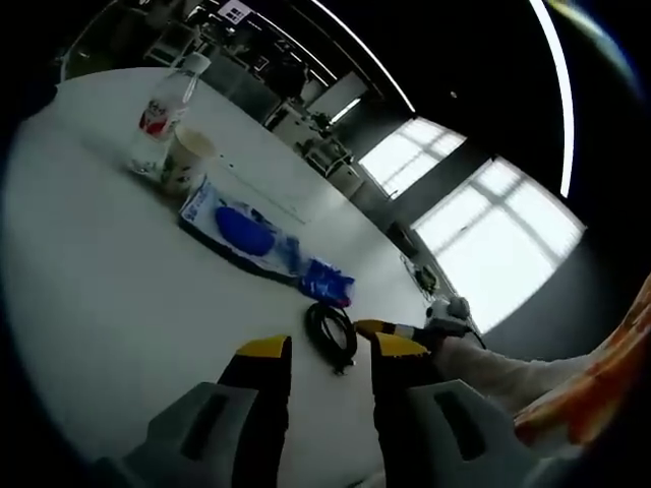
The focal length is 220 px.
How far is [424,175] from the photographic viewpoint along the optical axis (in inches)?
120.48

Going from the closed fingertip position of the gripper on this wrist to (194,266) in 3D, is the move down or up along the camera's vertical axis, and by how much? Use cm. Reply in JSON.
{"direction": "up", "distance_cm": 2.1}

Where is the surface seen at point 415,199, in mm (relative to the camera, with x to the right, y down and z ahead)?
(1244, -624, 2984)

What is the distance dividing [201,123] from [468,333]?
749 mm

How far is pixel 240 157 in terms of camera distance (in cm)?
48.2

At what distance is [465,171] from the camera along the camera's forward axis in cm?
256.5

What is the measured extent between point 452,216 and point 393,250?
167.8 centimetres

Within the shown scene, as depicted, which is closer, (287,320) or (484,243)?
(287,320)

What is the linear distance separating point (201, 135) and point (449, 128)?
4.190 metres

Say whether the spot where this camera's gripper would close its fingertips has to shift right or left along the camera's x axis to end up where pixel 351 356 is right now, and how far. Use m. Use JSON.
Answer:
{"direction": "right", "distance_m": 0.034}

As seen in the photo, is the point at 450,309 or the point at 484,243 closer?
the point at 450,309

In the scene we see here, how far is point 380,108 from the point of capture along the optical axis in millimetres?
5019

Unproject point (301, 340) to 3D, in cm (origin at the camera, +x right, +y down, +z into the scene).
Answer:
(-4.2, 13.6, 27.4)

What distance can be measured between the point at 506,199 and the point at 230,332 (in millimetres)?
2990

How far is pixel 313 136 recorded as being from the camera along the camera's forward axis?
9.788ft

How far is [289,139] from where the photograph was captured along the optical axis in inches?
113.57

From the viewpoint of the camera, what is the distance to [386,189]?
3.563 metres

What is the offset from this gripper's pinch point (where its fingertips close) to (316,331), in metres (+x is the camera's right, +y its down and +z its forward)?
(-0.019, 0.080, 0.168)

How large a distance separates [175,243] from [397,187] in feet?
11.707

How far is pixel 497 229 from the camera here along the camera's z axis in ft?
6.459

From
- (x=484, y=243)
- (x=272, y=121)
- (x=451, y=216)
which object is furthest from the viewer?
(x=272, y=121)

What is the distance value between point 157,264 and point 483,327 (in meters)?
2.399

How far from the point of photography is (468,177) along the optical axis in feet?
8.181

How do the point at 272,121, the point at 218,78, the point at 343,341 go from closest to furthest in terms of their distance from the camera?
the point at 343,341 < the point at 218,78 < the point at 272,121

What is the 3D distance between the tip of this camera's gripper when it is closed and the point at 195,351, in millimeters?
137

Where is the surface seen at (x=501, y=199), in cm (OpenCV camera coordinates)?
(215.1, -53.1, 205.0)

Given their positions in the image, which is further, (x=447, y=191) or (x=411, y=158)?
(x=411, y=158)
